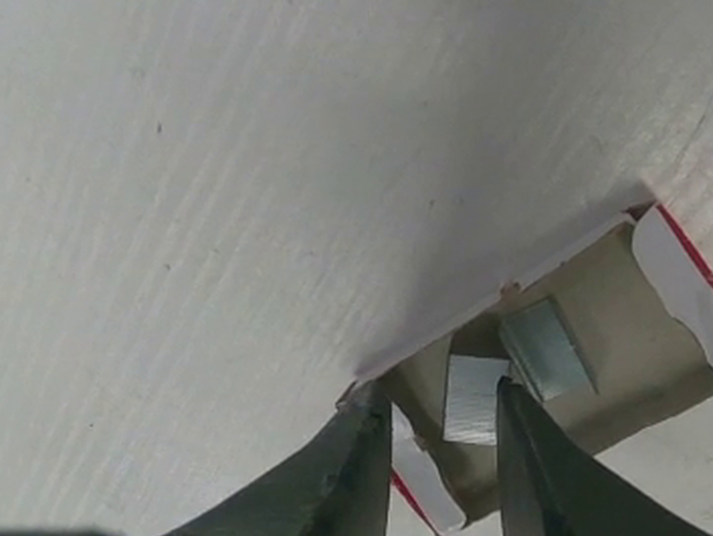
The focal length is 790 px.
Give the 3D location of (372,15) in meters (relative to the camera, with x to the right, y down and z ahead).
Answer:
(0.003, -0.046, 0.146)

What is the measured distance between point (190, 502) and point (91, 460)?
0.082 ft

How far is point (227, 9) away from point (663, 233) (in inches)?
3.57

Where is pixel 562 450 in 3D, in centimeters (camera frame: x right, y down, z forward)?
(2.8, 2.5, 10.4)

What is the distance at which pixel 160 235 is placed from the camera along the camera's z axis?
16.8cm

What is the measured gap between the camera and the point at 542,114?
145 millimetres

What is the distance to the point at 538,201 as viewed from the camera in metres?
0.15

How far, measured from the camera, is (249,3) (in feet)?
0.49

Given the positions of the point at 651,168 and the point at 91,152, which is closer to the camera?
the point at 651,168

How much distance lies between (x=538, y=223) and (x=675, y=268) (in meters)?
0.03

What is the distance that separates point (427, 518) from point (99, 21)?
122mm

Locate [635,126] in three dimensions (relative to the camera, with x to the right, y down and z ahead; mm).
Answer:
(52, -26, 142)

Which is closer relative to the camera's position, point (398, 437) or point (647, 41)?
point (647, 41)

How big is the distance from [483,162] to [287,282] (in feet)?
0.15

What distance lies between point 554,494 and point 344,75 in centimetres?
9.2

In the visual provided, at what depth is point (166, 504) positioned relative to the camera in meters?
0.19

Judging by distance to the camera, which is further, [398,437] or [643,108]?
[398,437]

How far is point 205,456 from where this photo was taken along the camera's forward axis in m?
0.18

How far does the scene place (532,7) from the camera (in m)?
0.14

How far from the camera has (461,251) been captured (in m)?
0.16

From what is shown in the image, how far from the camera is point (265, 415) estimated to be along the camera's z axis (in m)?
0.18
